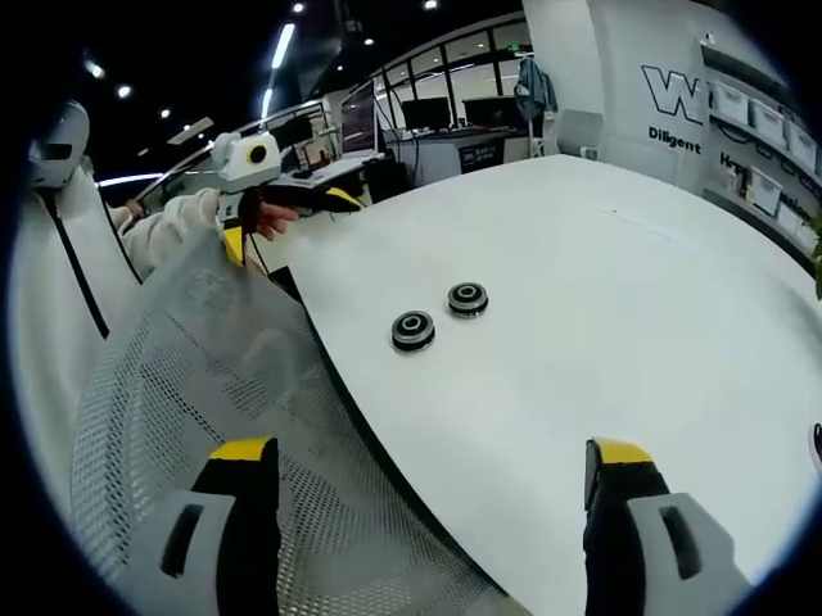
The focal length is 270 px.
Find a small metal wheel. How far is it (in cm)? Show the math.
Location: (412, 330)
Edge pixels: (392, 331), (434, 331)
Apparent span = 434 - 392 = 42 px
Actual span: about 4.2 cm
Distance from the camera = focal length * actual span / apparent span = 270 * 4.2 / 42 = 27.0 cm
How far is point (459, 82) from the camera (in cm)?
294.7
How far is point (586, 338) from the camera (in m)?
0.237
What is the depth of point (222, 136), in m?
0.204
